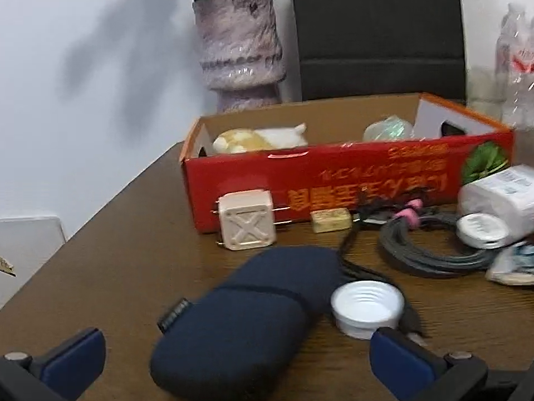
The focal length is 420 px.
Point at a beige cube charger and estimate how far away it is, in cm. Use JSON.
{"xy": [247, 221], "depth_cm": 33.0}
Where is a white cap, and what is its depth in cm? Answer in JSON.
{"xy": [367, 302], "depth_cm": 23.1}
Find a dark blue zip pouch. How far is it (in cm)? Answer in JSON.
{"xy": [240, 324], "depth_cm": 20.0}
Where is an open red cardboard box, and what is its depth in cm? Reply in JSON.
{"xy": [335, 184], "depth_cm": 35.2}
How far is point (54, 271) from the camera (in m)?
0.349
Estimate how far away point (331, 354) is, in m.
0.220
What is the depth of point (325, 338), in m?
0.233
